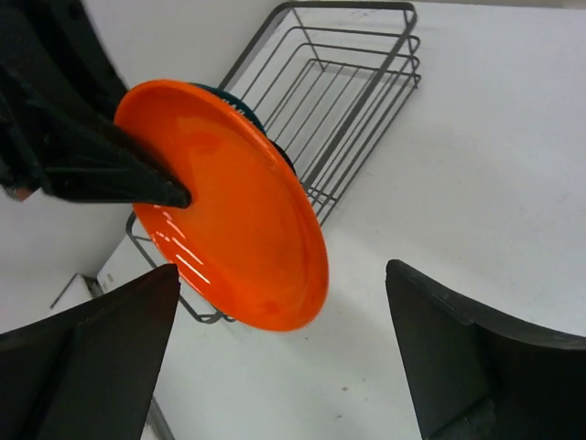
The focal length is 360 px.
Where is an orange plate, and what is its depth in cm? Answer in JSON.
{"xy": [247, 247], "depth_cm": 21.2}
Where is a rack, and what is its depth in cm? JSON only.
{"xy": [326, 75], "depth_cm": 57.9}
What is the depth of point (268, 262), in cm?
20.7
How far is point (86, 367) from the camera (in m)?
0.083
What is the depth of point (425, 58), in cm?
48.6
